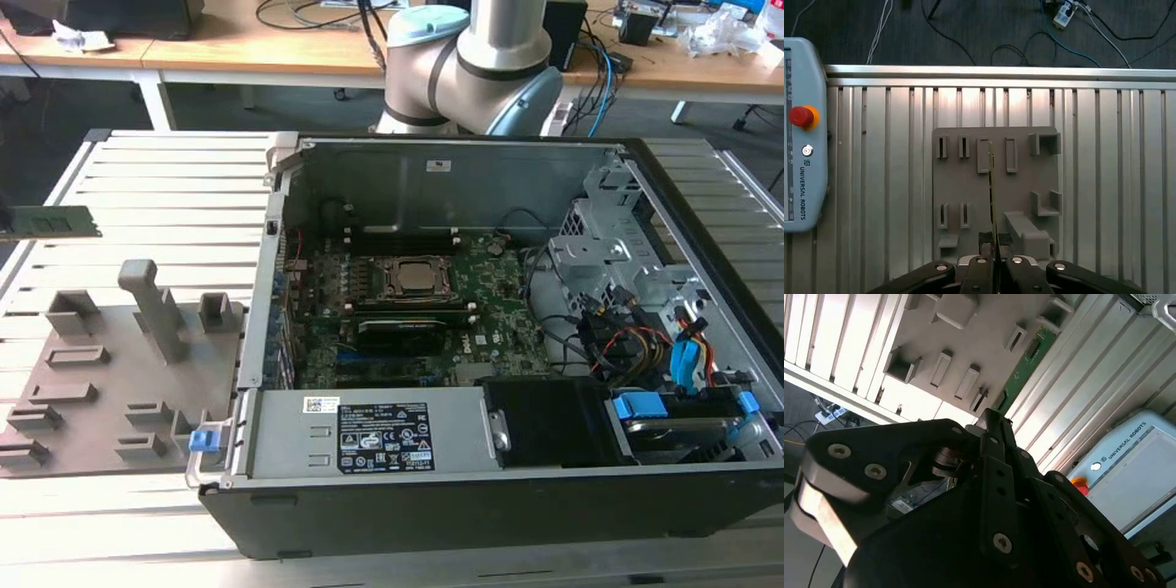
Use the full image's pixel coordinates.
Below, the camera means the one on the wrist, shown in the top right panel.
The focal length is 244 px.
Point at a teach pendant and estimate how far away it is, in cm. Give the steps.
Position in the image: (802, 141)
Opposite edges: (805, 39), (805, 231)
Size in pixels = 231 - 39 = 192 px
Real size ≈ 29.0 cm
Distance = focal length · real size / size in pixels = 244 · 29.0 / 192 = 36.9 cm
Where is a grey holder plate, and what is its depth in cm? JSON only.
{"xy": [968, 184], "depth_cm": 40.1}
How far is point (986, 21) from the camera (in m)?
1.271
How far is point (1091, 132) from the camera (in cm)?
41.7
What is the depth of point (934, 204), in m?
0.399
